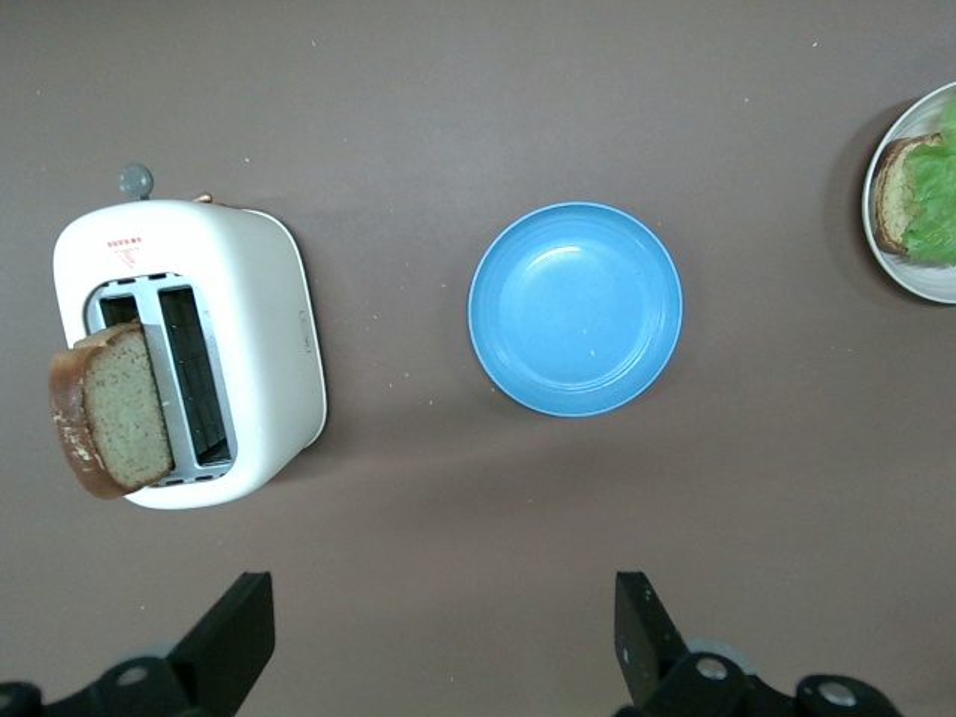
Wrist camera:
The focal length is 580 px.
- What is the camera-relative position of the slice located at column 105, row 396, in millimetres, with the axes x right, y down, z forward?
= (-234, 20, 355)
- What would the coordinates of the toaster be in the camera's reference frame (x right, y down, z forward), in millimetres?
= (-186, -61, 394)
